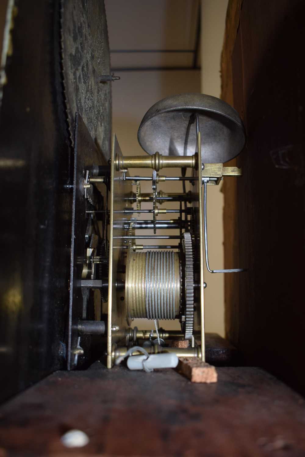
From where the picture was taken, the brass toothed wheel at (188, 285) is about 34 centimetres away.
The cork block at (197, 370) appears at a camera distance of 29 centimetres.
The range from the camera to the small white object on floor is 22 centimetres.
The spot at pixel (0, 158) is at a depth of 25 centimetres.
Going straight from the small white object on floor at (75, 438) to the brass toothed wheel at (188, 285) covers 14 centimetres.
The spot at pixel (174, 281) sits 35 centimetres from the camera.
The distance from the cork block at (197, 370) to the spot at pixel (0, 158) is 16 centimetres.
